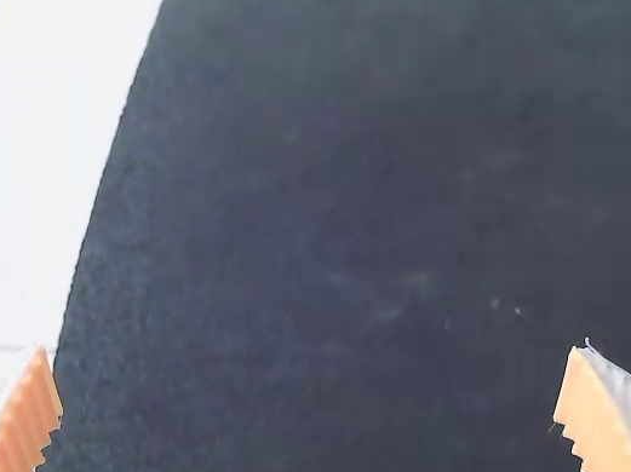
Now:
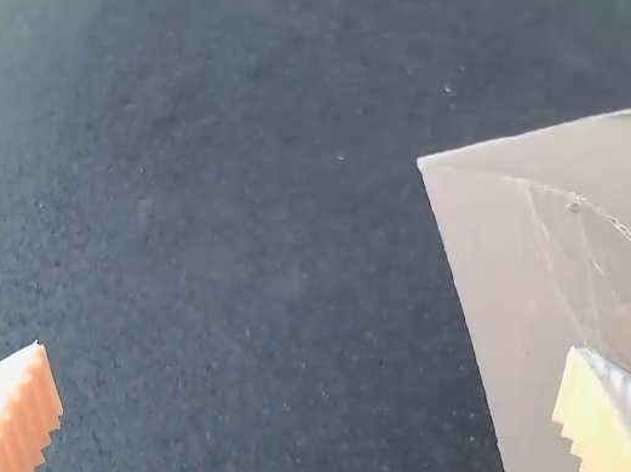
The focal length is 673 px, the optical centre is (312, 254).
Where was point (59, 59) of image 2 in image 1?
[441, 53]
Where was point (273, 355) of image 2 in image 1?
[584, 250]
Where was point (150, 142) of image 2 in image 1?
[512, 120]
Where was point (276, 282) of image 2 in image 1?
[587, 214]
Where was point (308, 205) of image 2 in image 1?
[605, 180]
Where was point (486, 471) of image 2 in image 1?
out of view
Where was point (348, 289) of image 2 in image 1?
[625, 228]
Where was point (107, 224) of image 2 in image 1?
[484, 157]
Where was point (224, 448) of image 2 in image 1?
[552, 293]
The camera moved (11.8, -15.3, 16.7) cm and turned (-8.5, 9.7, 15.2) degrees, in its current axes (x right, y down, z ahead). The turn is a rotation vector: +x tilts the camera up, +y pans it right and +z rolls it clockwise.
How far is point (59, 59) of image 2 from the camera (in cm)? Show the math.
In image 1: (441, 53)
Lens distortion: too large to triangulate
Depth ≈ 37.8 cm
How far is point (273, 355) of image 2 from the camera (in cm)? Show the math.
In image 1: (584, 250)
Lens distortion: too large to triangulate
Depth ≈ 29.0 cm
